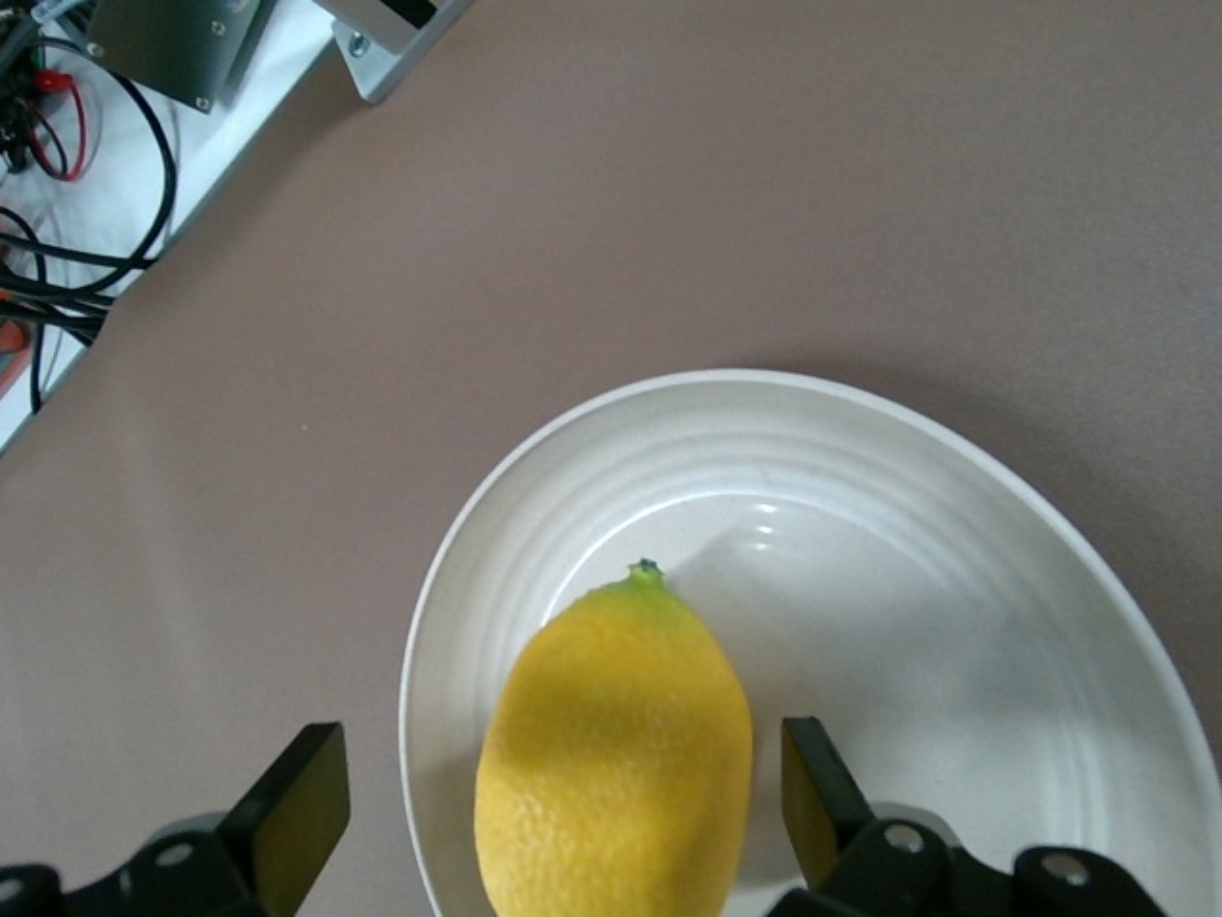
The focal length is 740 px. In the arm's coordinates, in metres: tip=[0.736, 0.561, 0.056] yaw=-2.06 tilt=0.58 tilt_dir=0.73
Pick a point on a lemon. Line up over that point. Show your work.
Lemon: at (613, 782)
Where the gripper would land: (566, 730)
Error right in the picture ≈ 0.018 m
Error up in the picture ≈ -0.005 m
Picture right, in the arm's axes = (cos(yaw), sin(yaw)) = (cos(-2.06), sin(-2.06)) = (-0.470, -0.883)
Picture up, in the arm's axes = (-sin(yaw), cos(yaw)) = (0.883, -0.470)
Move = error right × picture right + error up × picture up = 0.018 × (-0.470, -0.883) + (-0.005) × (0.883, -0.470) = (-0.013, -0.014) m
Goal = tip + move = (0.736, 0.561) + (-0.013, -0.014) = (0.723, 0.547) m
Length of the move = √((-0.013)² + (-0.014)²) = 0.019 m
Lined up to begin with (within 0.02 m)? 0.019 < 0.02, so yes
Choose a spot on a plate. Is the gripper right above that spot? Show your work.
Plate: at (888, 587)
Where the gripper would land: (566, 730)
Error right in the picture ≈ 0.060 m
Error up in the picture ≈ 0.030 m
Picture right, in the arm's axes = (cos(yaw), sin(yaw)) = (cos(-2.06), sin(-2.06)) = (-0.470, -0.883)
Picture up, in the arm's axes = (-sin(yaw), cos(yaw)) = (0.883, -0.470)
Move = error right × picture right + error up × picture up = 0.060 × (-0.470, -0.883) + 0.030 × (0.883, -0.470) = (-0.002, -0.067) m
Goal = tip + move = (0.736, 0.561) + (-0.002, -0.067) = (0.734, 0.494) m
Length of the move = √((-0.002)² + (-0.067)²) = 0.067 m
Lined up (within 0.02 m)? 0.067 ≥ 0.02, so no
